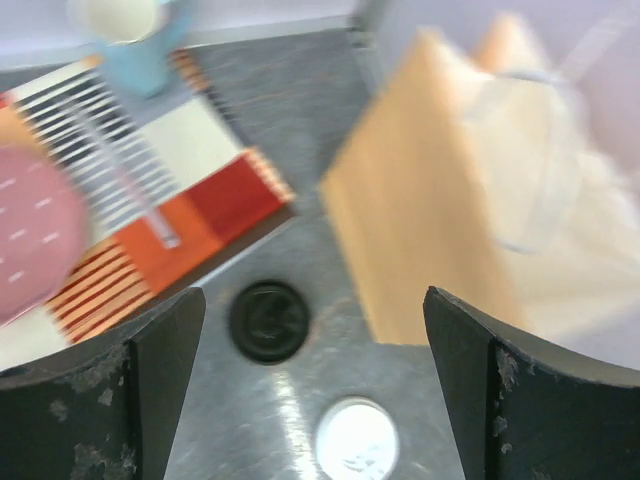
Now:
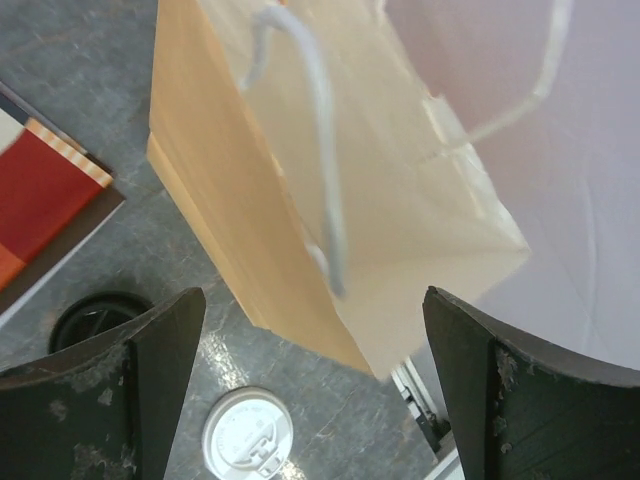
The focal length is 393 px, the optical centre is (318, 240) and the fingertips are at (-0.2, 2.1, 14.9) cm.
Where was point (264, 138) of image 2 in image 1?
[470, 157]
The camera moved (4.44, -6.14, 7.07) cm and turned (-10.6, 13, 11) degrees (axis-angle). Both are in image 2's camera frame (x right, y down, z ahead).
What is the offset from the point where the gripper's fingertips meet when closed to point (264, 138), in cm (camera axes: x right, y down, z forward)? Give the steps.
In image 1: (470, 157)
Lens distortion: small
With the camera's turn undone = (470, 157) rotated by (10.6, -13, -11) degrees = (355, 64)
Shift in x = 355 - 264 = 91 px
Pixels from centre = 355 - 318 = 37 px
Depth = (focal length * move right - pixels from centre * move ahead) / shift = (393 * 4.44 - 37 * 7.07) / 91 = (1744.92 - 261.59) / 91 = 1483.33 / 91 = 16.3 cm
Right of the camera = (x - centre x) * depth / focal length = (264 - 318) * 16.3 / 393 = -2.2 cm
Down from the camera = (y - centre y) * depth / focal length = (138 - 240) * 16.3 / 393 = -4.2 cm
Offset = (right, down, depth) - fingertips = (-2.2, -4.2, 16.3) - (-0.2, 2.1, 14.9) = (-2.0, -6.3, 1.4) cm
Is that point where the fingertips would close? no
